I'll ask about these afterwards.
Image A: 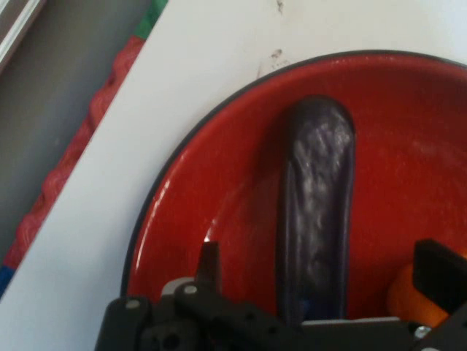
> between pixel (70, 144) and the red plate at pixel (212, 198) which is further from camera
Pixel (70, 144)
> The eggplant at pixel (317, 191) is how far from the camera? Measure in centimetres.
About 20.6 cm
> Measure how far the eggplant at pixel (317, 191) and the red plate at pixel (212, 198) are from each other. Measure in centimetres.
About 5.9 cm
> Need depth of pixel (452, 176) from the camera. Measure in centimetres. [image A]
About 23.6 cm
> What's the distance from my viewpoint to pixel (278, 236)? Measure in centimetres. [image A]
About 20.9 cm
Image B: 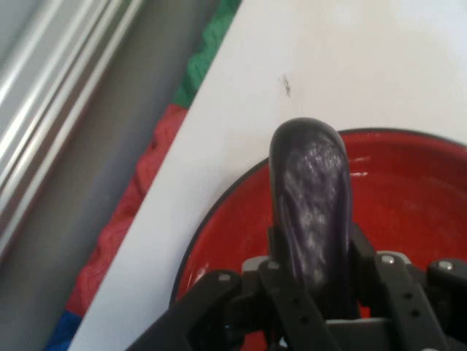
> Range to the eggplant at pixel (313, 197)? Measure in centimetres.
About 16.4 cm
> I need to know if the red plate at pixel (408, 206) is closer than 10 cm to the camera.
Nope
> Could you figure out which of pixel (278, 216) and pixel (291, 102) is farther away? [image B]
Pixel (291, 102)
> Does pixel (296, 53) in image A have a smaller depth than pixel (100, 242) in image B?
Yep
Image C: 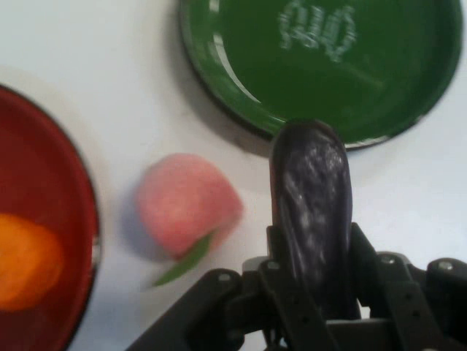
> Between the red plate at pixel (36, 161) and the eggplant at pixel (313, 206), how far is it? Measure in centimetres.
About 23.2 cm
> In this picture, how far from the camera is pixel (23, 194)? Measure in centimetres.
About 31.6 cm
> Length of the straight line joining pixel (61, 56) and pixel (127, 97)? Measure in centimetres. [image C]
About 6.0 cm
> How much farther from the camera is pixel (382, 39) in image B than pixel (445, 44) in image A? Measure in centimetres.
6.7 cm
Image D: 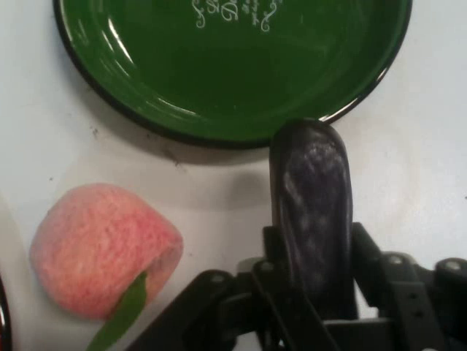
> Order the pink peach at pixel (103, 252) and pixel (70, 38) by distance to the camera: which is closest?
The pink peach at pixel (103, 252)
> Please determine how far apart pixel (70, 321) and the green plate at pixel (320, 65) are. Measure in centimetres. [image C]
About 25.5 cm
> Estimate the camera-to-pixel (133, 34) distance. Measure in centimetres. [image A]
About 54.5 cm
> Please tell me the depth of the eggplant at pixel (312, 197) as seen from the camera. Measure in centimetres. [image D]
About 16.6 cm
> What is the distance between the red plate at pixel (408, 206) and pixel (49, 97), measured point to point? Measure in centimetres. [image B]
About 31.1 cm
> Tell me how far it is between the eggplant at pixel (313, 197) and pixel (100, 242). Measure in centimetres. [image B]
About 42.2 cm
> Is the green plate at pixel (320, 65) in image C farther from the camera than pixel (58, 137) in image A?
Nope
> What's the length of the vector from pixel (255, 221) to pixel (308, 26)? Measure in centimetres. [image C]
About 16.0 cm
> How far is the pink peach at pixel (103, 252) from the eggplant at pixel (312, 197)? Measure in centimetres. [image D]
About 10.0 cm
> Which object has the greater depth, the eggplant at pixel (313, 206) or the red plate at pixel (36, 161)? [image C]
The red plate
